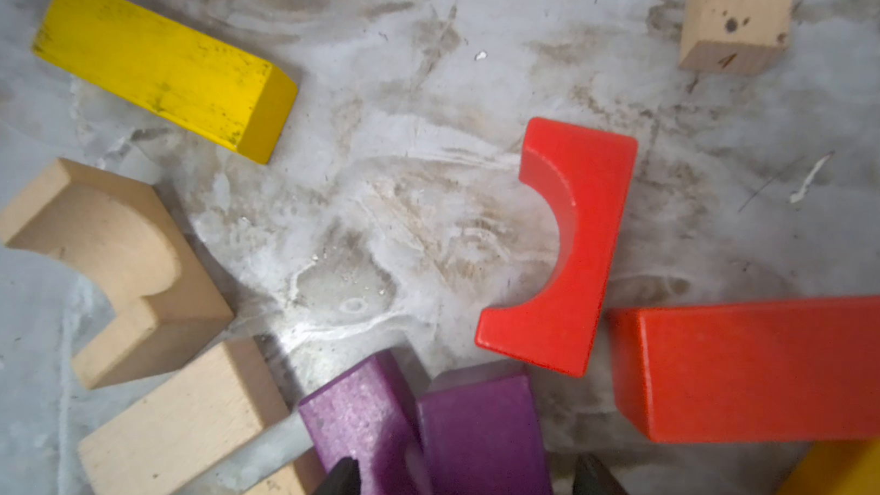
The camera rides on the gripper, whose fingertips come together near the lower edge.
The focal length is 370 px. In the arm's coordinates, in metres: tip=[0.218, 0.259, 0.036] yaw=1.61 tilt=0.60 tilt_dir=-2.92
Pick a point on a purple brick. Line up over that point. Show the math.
Purple brick: pixel (358, 415)
Spot straight below the gripper: (471, 476)
Gap right in the image ≈ -0.034 m
Gap up in the image ≈ 0.011 m
Image right, in the arm's axes = (cos(yaw), sin(yaw)) = (cos(1.61), sin(1.61)) = (-0.039, 0.999)
Image up, in the arm's axes = (-sin(yaw), cos(yaw)) = (-0.999, -0.039)
Move = gap right × image right + gap up × image up = -0.034 × (-0.039, 0.999) + 0.011 × (-0.999, -0.039) = (-0.010, -0.034) m
Target = tip + move = (0.218, 0.259) + (-0.010, -0.034) = (0.208, 0.225) m
Length of the move = √((-0.010)² + (-0.034)²) = 0.035 m
Lined up already (within 0.02 m)? 0.035 ≥ 0.02, so no
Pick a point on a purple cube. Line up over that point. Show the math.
Purple cube: pixel (478, 415)
Spot straight below the gripper: (471, 476)
Gap right in the image ≈ 0.003 m
Gap up in the image ≈ 0.016 m
Image right, in the arm's axes = (cos(yaw), sin(yaw)) = (cos(1.61), sin(1.61)) = (-0.039, 0.999)
Image up, in the arm's axes = (-sin(yaw), cos(yaw)) = (-0.999, -0.039)
Move = gap right × image right + gap up × image up = 0.003 × (-0.039, 0.999) + 0.016 × (-0.999, -0.039) = (-0.016, 0.002) m
Target = tip + move = (0.218, 0.259) + (-0.016, 0.002) = (0.202, 0.261) m
Length of the move = √((-0.016)² + 0.002²) = 0.016 m
Lined up already (within 0.02 m)? 0.016 < 0.02, so yes
